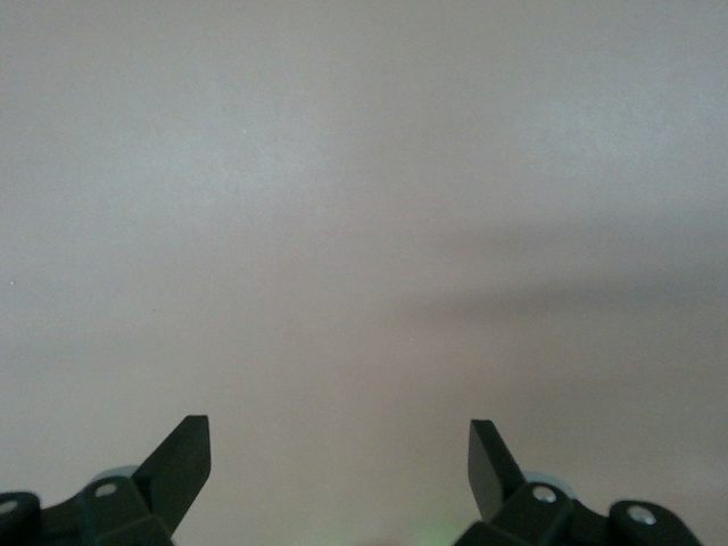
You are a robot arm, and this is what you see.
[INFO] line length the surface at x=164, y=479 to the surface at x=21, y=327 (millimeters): 648
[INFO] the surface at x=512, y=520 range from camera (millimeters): 97
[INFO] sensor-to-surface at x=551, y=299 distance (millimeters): 587
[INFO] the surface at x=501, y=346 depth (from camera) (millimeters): 599
